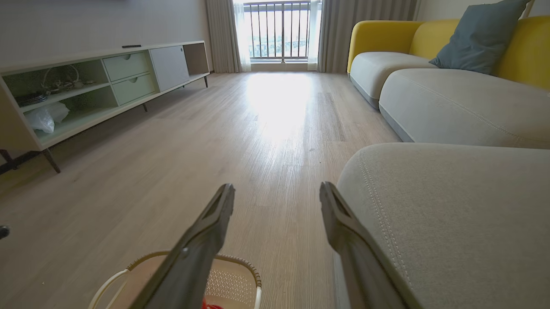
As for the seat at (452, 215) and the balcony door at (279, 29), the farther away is the balcony door.
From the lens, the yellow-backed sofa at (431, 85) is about 3.2 feet away.
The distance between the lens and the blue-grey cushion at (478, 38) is 3.8 feet.
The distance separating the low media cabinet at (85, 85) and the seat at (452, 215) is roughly 5.5 feet.
